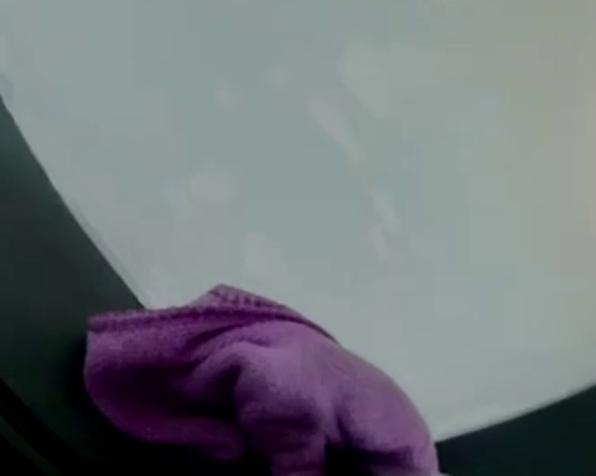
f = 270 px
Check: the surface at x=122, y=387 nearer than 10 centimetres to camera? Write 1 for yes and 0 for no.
1
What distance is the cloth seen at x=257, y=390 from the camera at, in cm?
6.7 centimetres
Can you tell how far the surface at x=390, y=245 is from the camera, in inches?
7.4 inches
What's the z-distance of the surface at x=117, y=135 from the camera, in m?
0.171 metres
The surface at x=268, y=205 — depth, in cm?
18.0 centimetres
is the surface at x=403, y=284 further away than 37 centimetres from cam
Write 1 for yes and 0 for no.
0
